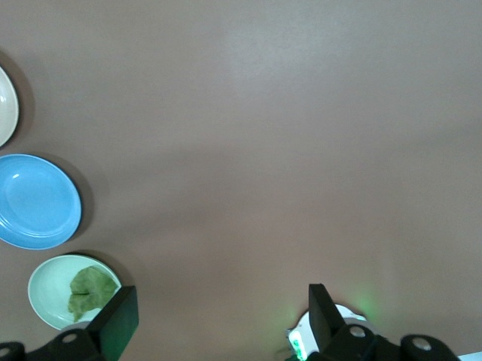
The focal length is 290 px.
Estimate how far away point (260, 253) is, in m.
0.643
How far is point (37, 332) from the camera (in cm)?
67.9
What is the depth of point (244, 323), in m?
0.697
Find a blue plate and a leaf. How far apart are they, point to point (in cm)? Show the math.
Blue plate: pixel (41, 212), depth ≈ 58.3 cm
Leaf: pixel (93, 287), depth ≈ 62.4 cm
Difference in the image plane ≈ 18.7 cm
Depth difference = 62.4 - 58.3 = 4.1 cm
Distance = √(difference in the image plane² + depth difference²) = √(18.7² + 4.1²) = 19.1 cm
